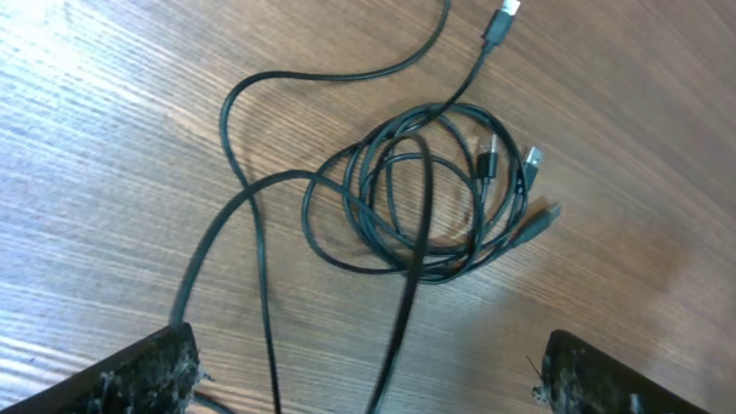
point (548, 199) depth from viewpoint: 29 centimeters
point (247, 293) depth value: 23 centimeters
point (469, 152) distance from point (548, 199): 8 centimeters
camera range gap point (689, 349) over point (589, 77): 8 centimeters
